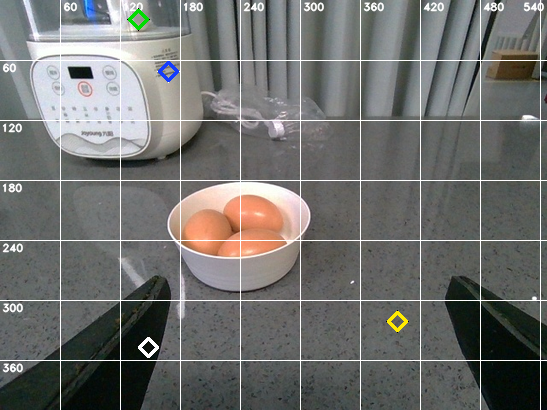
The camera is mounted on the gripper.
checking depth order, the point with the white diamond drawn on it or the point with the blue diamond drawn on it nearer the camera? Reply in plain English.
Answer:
The point with the white diamond drawn on it, it seems.
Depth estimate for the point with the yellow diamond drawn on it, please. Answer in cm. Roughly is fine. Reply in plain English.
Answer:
24 cm from the camera.
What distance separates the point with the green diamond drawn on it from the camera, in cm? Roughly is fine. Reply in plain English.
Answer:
Approximately 42 cm.
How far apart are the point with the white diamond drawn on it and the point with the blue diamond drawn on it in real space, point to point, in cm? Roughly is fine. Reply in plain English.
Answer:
They're about 43 cm apart.
